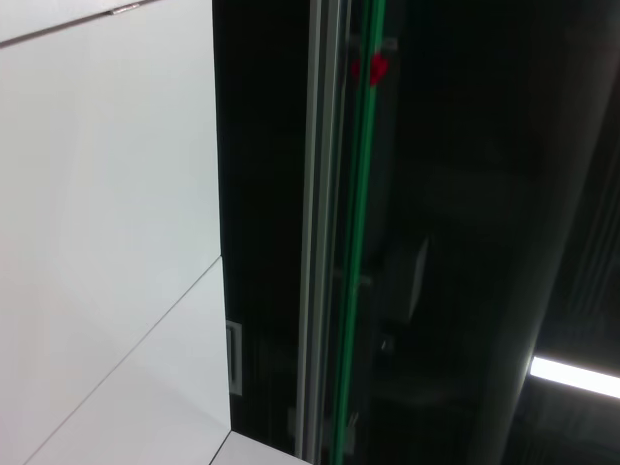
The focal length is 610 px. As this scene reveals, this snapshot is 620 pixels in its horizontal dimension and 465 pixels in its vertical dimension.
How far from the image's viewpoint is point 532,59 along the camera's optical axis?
75.52 inches

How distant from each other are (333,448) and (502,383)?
102.2 cm

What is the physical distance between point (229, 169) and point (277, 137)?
30.7 centimetres

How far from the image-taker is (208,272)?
0.899 metres

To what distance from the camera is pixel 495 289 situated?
2.424m

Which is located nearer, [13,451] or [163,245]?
[13,451]

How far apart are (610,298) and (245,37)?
1665 mm

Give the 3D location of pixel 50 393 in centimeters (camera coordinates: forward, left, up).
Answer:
(61.3, 26.1, -16.2)

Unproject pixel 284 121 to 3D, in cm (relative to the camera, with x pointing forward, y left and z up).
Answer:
(236.6, 9.9, 43.1)

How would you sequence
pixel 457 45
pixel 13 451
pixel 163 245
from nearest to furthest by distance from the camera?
pixel 13 451, pixel 163 245, pixel 457 45

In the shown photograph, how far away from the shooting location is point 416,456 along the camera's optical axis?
3.151 metres

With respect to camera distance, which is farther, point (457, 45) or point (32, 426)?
point (457, 45)

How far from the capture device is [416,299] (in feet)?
8.586

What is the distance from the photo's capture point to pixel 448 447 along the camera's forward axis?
2.995m

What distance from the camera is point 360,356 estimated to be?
293.0 cm

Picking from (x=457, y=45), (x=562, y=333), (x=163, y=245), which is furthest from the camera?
(x=562, y=333)

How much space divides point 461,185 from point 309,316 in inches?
34.41

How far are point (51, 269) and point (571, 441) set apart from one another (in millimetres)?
2812

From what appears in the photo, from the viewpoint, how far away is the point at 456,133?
2.163m

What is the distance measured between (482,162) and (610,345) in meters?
0.898

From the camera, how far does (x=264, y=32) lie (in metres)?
2.260

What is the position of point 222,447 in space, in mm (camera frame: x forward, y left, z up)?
(1108, 159, -391)

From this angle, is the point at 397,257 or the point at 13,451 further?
the point at 397,257
